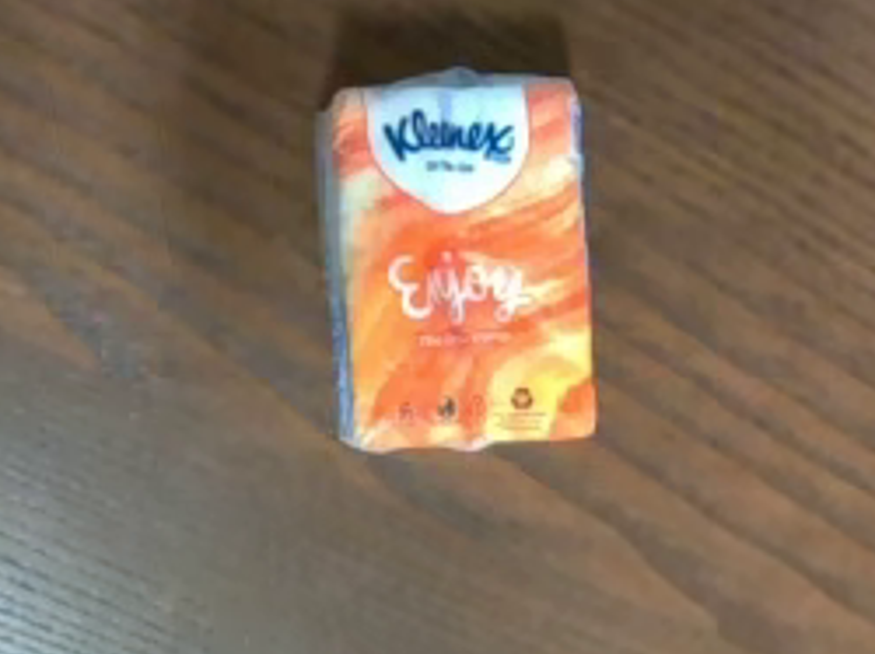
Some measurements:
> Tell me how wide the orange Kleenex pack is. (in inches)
2.1in
